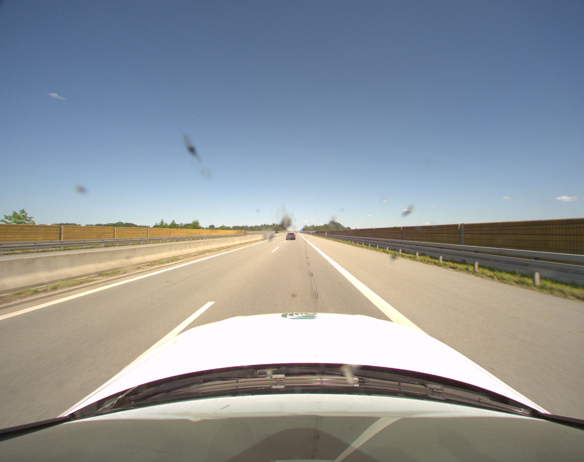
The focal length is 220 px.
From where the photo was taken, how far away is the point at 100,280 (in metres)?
7.15

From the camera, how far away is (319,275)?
7.68 meters

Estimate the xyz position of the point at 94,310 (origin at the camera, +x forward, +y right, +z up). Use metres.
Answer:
(4.35, -4.03, -1.59)

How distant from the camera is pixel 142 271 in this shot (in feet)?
29.3

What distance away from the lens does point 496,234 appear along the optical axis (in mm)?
8900

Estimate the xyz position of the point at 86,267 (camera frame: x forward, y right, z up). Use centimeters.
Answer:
(761, -731, -131)

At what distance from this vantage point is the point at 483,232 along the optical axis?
9.54 meters

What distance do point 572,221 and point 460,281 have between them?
12.3ft

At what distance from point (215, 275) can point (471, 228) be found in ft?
37.5

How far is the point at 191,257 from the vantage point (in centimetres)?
1326

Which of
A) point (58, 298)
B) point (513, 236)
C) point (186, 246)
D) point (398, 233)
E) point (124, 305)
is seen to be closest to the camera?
point (124, 305)

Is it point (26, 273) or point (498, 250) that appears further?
point (498, 250)

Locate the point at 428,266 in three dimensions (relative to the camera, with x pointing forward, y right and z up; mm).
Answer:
(9300, 5650, -1530)

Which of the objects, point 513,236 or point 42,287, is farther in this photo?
point 513,236

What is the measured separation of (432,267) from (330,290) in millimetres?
5776

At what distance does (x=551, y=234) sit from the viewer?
22.9 feet

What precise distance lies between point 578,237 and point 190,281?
11601mm

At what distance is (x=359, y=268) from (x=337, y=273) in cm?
131

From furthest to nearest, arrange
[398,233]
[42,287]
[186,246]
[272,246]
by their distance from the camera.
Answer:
[272,246], [398,233], [186,246], [42,287]

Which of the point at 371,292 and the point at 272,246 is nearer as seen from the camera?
the point at 371,292

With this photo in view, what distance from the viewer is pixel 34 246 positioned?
56.6ft

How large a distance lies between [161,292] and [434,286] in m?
7.17

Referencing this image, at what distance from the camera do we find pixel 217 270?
29.3ft
